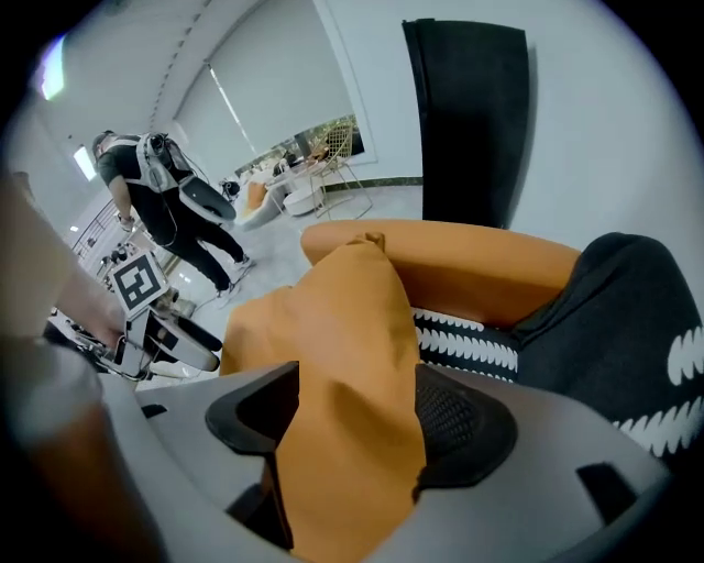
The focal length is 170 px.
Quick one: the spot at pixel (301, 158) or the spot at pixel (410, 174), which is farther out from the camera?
spot at pixel (301, 158)
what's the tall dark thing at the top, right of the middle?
it's a black rectangular panel or sheet against the white wall.
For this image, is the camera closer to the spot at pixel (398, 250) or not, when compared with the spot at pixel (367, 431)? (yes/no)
no
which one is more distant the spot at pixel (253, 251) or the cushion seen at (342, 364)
spot at pixel (253, 251)
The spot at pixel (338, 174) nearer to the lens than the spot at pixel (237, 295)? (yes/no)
no
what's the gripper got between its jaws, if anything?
a soft orange-tan piece of material
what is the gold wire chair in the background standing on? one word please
floor
